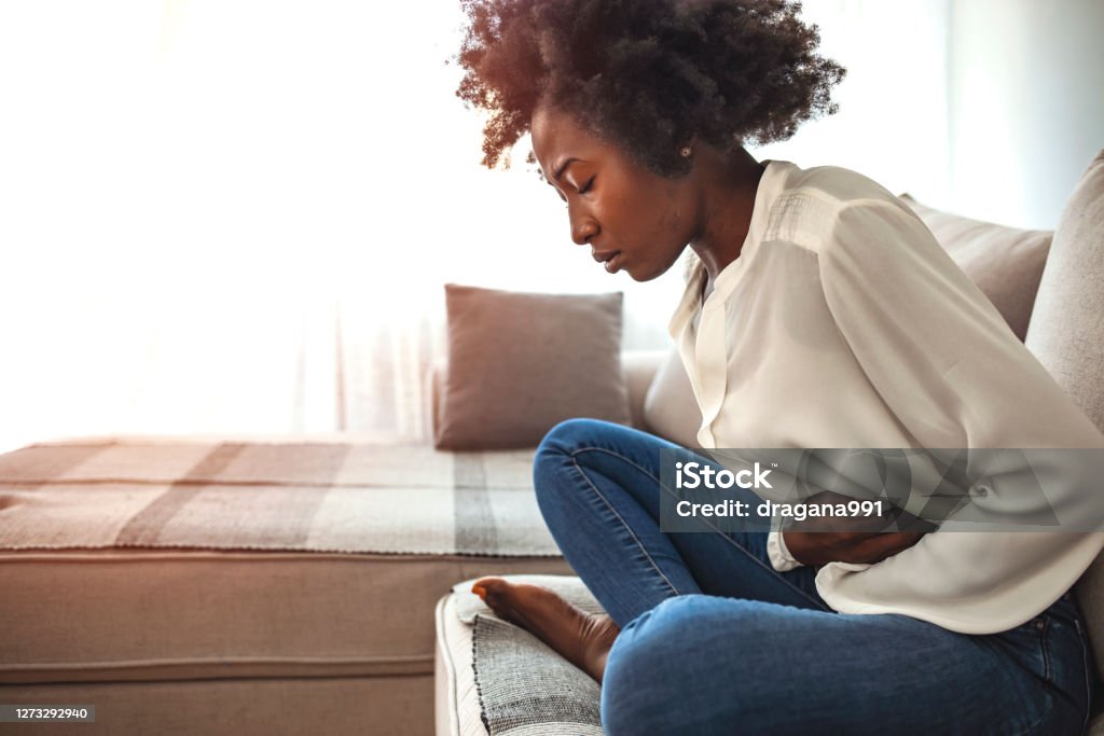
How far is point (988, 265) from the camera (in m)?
1.298
